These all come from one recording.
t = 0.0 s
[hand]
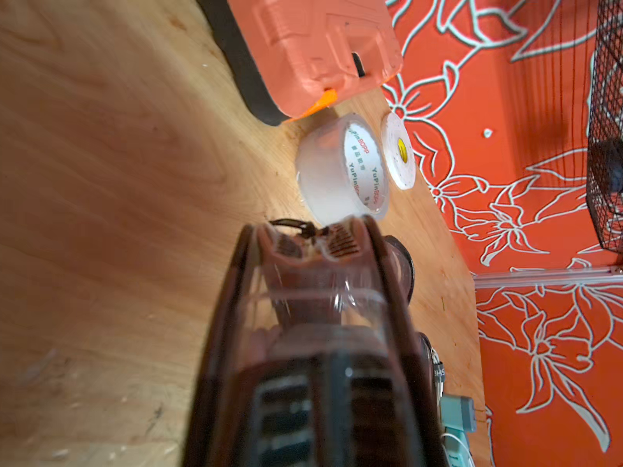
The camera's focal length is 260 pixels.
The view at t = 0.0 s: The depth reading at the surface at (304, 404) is 2 inches.
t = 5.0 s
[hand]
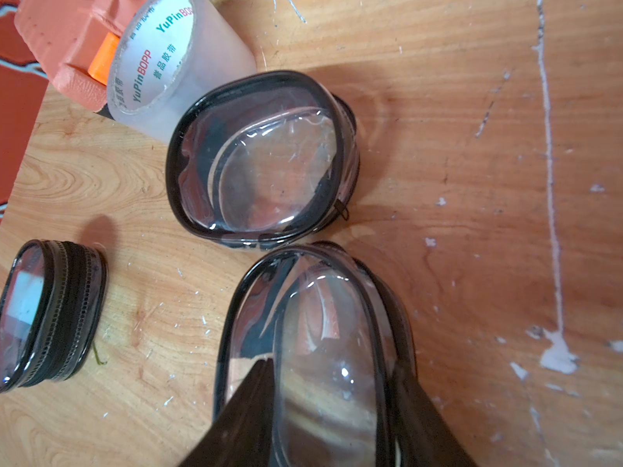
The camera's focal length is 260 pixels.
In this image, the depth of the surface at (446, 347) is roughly 4 inches.
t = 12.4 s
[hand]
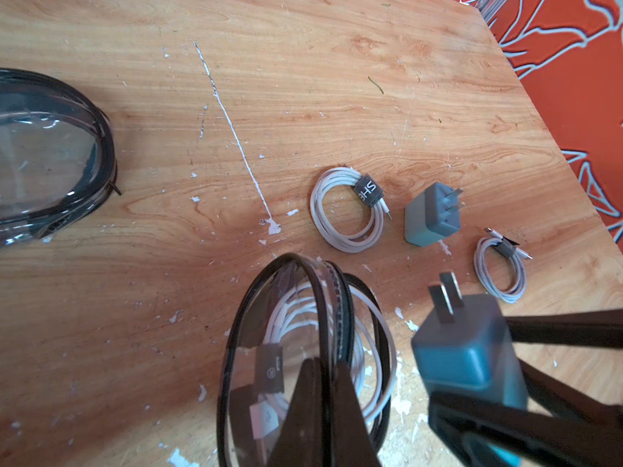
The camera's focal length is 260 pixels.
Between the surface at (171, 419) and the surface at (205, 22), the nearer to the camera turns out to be the surface at (171, 419).
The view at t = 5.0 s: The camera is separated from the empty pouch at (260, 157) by 7 inches.
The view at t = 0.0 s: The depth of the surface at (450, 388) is 18 inches.
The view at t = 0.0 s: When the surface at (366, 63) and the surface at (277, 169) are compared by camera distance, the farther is the surface at (366, 63).
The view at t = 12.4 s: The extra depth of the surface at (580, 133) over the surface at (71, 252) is 12 inches.
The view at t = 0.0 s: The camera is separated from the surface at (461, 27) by 13 inches.
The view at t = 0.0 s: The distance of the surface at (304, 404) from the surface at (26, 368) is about 4 inches.
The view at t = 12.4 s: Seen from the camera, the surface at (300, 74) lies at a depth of 11 inches.
